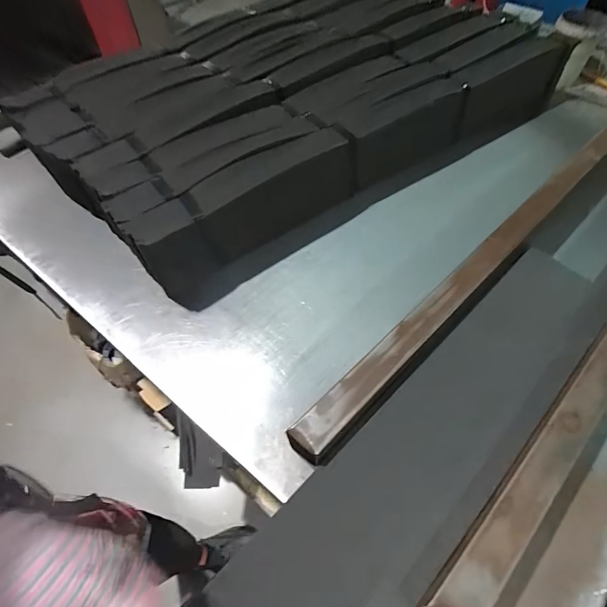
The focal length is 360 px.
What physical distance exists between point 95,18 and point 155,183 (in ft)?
5.480

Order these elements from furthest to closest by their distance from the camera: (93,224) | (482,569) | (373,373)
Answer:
(93,224)
(373,373)
(482,569)

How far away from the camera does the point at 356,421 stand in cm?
38.3

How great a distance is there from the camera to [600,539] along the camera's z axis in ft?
1.170

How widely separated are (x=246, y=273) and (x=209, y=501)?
2.953 feet

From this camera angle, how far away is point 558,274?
1.646ft

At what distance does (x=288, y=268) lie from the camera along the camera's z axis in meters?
0.602

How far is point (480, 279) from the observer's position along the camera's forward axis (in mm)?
491

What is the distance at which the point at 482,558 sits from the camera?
0.293m

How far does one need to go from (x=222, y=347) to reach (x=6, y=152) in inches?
24.89

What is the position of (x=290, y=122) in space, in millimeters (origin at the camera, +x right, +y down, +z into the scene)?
(-20, -294, 632)

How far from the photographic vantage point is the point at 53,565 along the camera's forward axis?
21.9cm

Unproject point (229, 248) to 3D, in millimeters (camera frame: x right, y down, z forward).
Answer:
(-113, -83, 578)

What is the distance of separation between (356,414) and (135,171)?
455 mm

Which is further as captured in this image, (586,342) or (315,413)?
(586,342)

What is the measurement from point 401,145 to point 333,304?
44.0 centimetres

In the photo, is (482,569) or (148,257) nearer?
(482,569)

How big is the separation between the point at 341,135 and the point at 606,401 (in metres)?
0.524

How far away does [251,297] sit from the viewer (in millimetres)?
567

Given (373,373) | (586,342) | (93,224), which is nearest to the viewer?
(373,373)

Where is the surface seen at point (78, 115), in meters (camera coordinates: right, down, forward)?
(-0.368, -0.304, 0.646)

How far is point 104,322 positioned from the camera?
55.5 cm

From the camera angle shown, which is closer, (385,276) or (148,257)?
(148,257)
